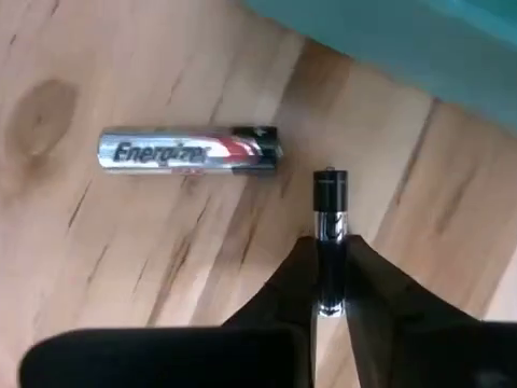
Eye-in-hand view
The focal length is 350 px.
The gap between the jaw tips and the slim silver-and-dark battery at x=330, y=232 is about 19 mm.
